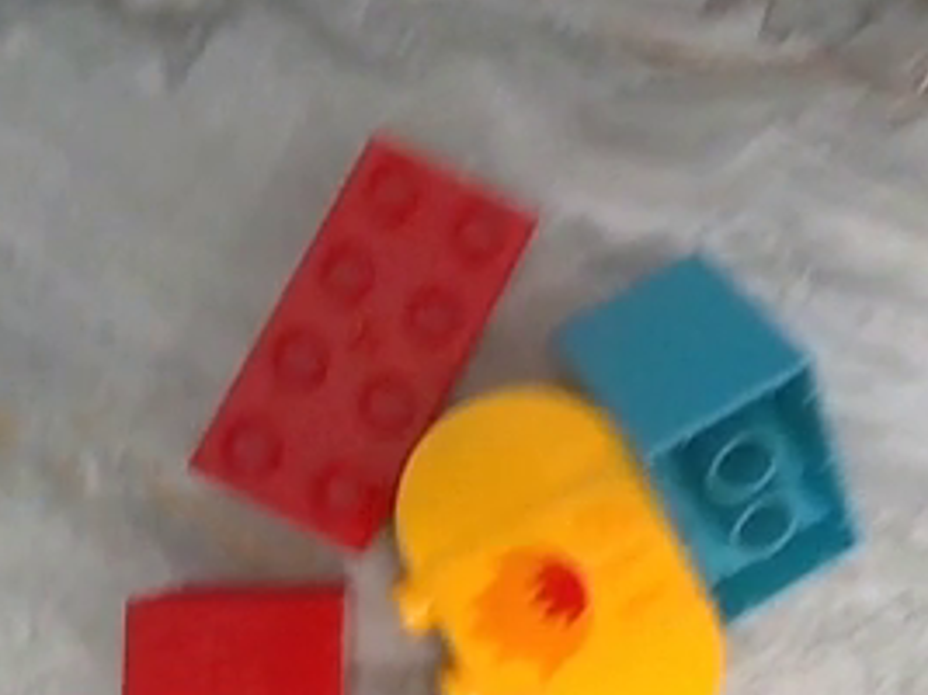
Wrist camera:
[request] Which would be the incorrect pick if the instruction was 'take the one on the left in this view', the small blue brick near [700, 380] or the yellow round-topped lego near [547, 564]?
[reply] The small blue brick
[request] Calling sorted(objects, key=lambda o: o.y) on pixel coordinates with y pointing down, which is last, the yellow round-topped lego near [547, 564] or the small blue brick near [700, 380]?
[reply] The yellow round-topped lego
